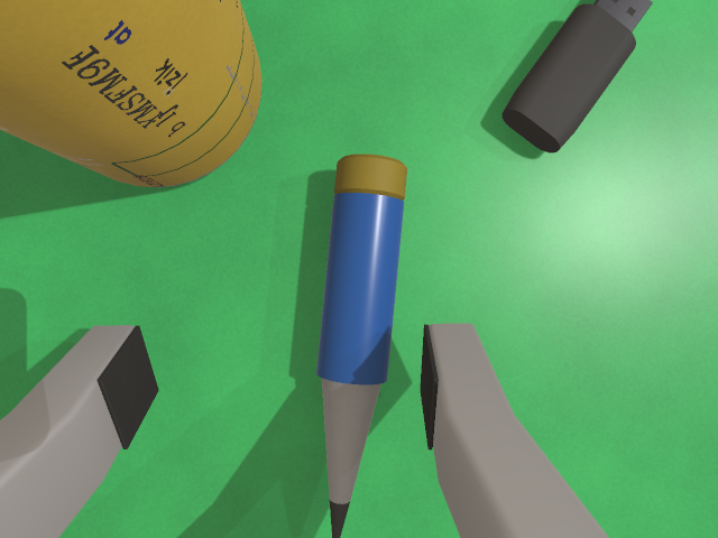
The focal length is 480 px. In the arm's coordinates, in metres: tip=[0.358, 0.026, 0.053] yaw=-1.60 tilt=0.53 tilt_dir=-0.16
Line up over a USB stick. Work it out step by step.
USB stick: pixel (573, 72)
Spot straight below the gripper: (291, 347)
Offset right in the image ≈ 0.071 m
Offset up in the image ≈ 0.069 m
Image right, in the arm's axes = (cos(yaw), sin(yaw)) = (cos(-1.60), sin(-1.60)) = (-0.029, -1.000)
Image up, in the arm's axes = (-sin(yaw), cos(yaw)) = (1.000, -0.029)
Move = offset right × image right + offset up × image up = 0.071 × (-0.029, -1.000) + 0.069 × (1.000, -0.029) = (0.067, -0.073) m
New position = tip + move = (0.358, 0.026) + (0.067, -0.073) = (0.425, -0.047) m
Length of the move = √(0.067² + (-0.073)²) = 0.099 m
Lined up before the move (within 0.02 m)? 0.099 ≥ 0.02, so no
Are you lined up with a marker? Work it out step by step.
Marker: pixel (358, 312)
Spot straight below the gripper: (291, 347)
Offset right in the image ≈ 0.017 m
Offset up in the image ≈ 0.010 m
Image right, in the arm's axes = (cos(yaw), sin(yaw)) = (cos(-1.60), sin(-1.60)) = (-0.029, -1.000)
Image up, in the arm's axes = (-sin(yaw), cos(yaw)) = (1.000, -0.029)
Move = offset right × image right + offset up × image up = 0.017 × (-0.029, -1.000) + 0.010 × (1.000, -0.029) = (0.010, -0.017) m
New position = tip + move = (0.358, 0.026) + (0.010, -0.017) = (0.368, 0.009) m
Length of the move = √(0.010² + (-0.017)²) = 0.01972 m
Lined up (within 0.02 m)? 0.01972 < 0.02, so yes
